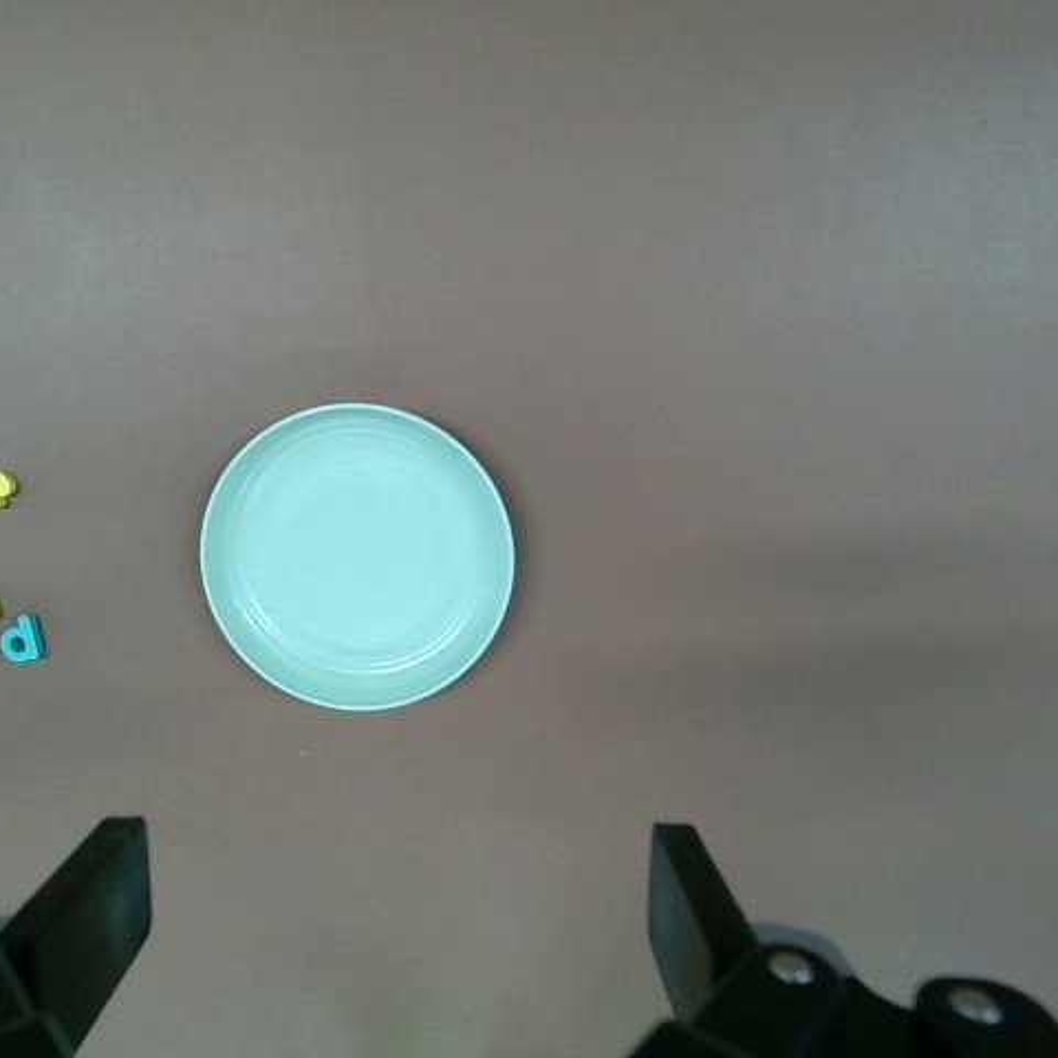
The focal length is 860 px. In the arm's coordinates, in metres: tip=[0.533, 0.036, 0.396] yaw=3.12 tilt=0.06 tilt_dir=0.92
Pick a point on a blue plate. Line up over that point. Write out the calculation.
Blue plate: pixel (358, 560)
Going straight down, the gripper lands at: (462, 526)
Offset right in the image: about -0.069 m
Offset up in the image: about -0.023 m
Image right, in the arm's axes = (cos(yaw), sin(yaw)) = (cos(3.12), sin(3.12)) = (-1.000, 0.022)
Image up, in the arm's axes = (-sin(yaw), cos(yaw)) = (-0.022, -1.000)
Move = offset right * image right + offset up * image up = -0.069 * (-1.000, 0.022) + (-0.023) * (-0.022, -1.000) = (0.070, 0.021) m
Target = tip + move = (0.533, 0.036) + (0.070, 0.021) = (0.603, 0.057) m
Distance to move = sqrt(0.070^2 + 0.021^2) = 0.073 m
Lined up before the move (within 0.02 m)? 0.073 >= 0.02, so no
